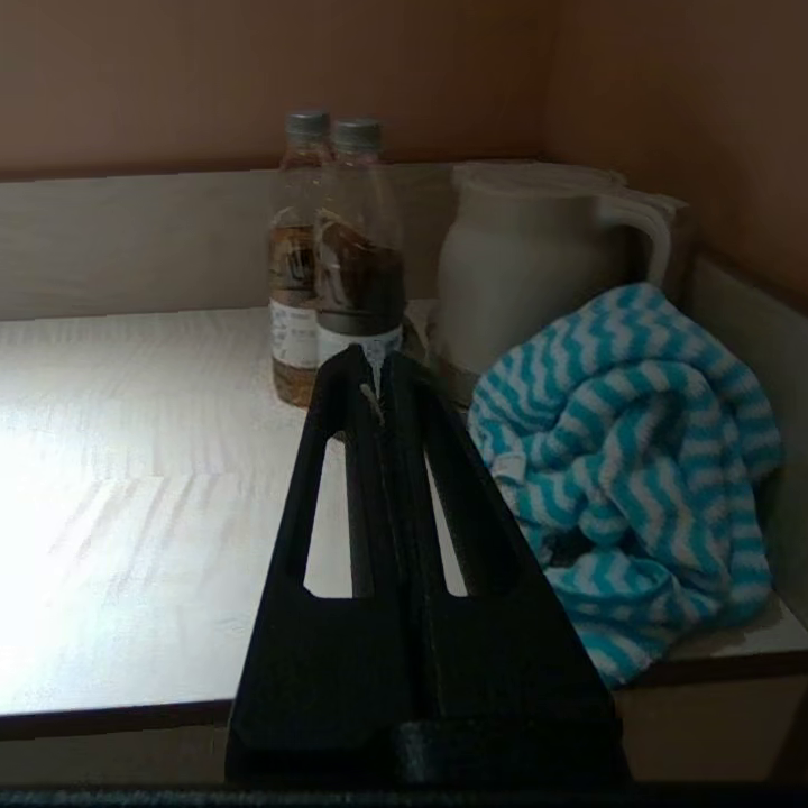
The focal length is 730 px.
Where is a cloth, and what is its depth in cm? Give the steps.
Location: (618, 419)
Edges: (564, 317), (731, 624)
Size in the image = √((731 - 564)² + (624 - 317)²) = 349 px
Physical size ≈ 19.2 cm
Depth = focal length × physical size / size in the image = 730 × 19.2 / 349 = 40.2 cm
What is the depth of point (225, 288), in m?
0.801
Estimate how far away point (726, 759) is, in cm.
41.9
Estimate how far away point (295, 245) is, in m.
0.546
